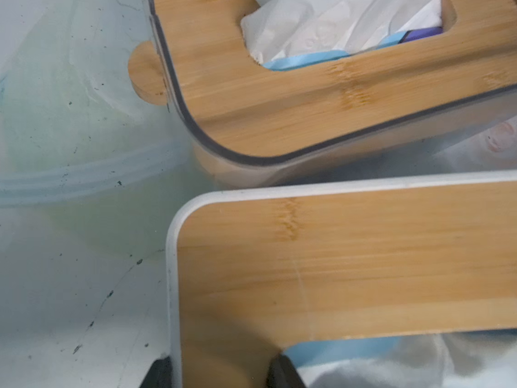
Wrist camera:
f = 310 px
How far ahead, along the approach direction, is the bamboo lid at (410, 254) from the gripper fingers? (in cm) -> Approx. 1.4 centimetres.
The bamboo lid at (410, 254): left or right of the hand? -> right
